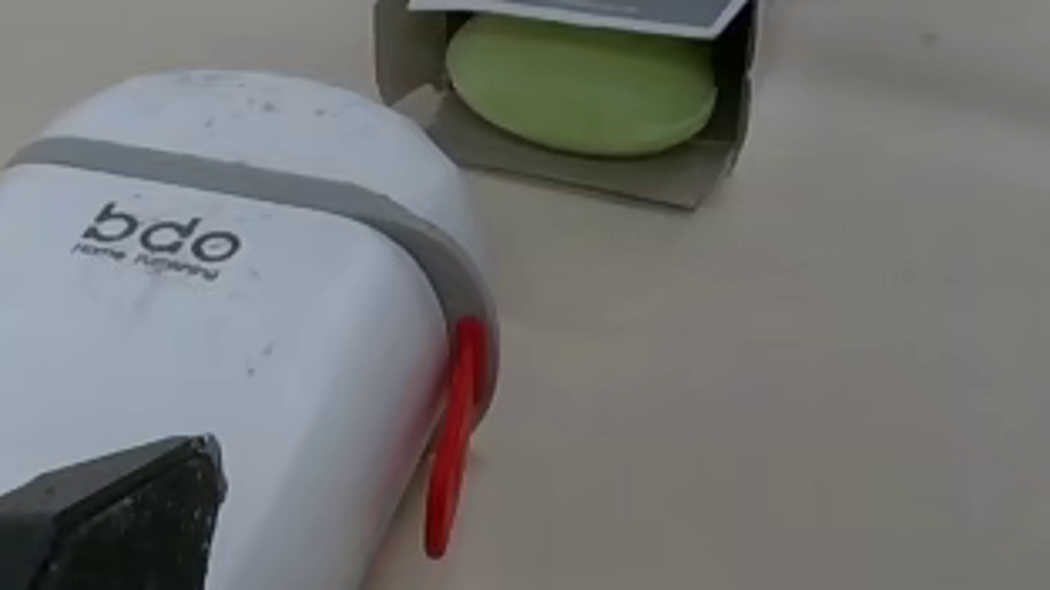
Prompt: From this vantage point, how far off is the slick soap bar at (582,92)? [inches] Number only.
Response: 9.6

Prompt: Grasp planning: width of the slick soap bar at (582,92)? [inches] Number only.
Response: 0.9

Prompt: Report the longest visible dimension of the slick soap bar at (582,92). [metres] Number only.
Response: 0.050

